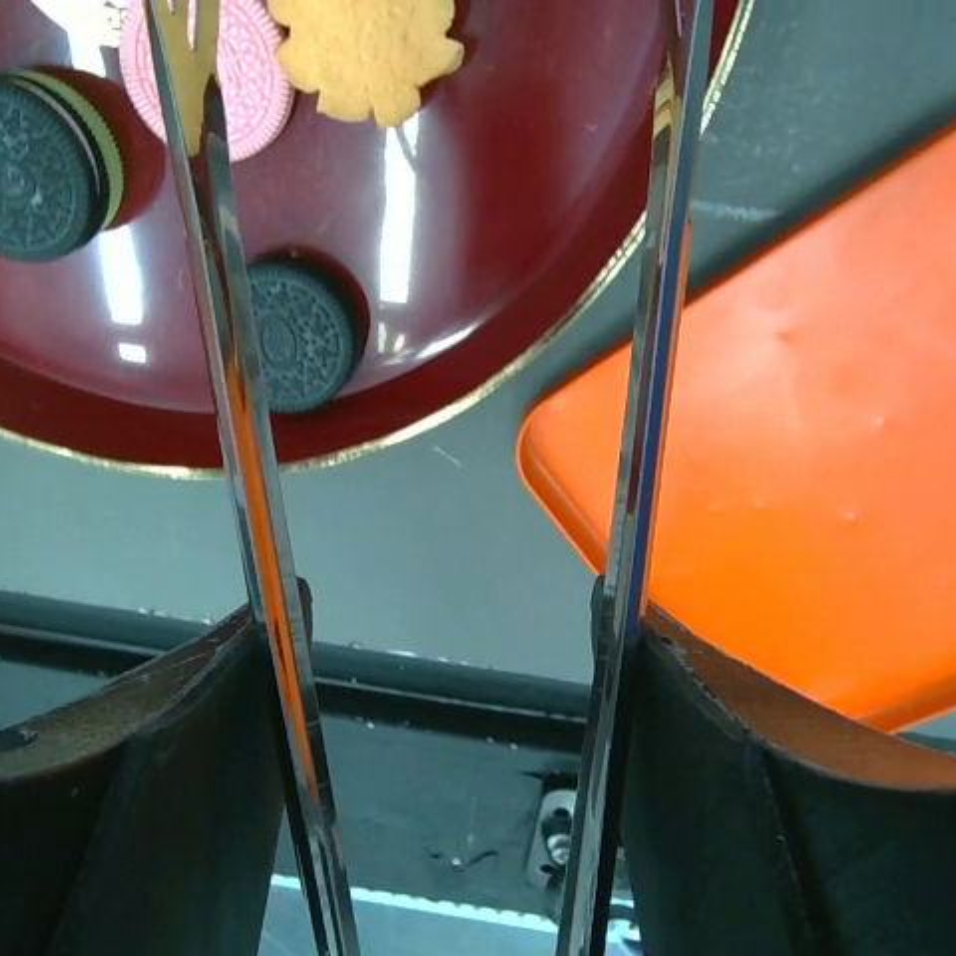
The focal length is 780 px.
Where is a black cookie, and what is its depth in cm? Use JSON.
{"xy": [307, 327], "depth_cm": 22.2}
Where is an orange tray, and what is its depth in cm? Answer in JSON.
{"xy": [883, 508], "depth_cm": 24.9}
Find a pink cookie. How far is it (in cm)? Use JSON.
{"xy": [255, 84], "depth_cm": 19.6}
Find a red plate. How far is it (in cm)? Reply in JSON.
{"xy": [473, 220], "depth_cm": 21.3}
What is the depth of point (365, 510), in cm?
27.3
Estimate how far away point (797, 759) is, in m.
0.066
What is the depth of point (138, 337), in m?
0.244
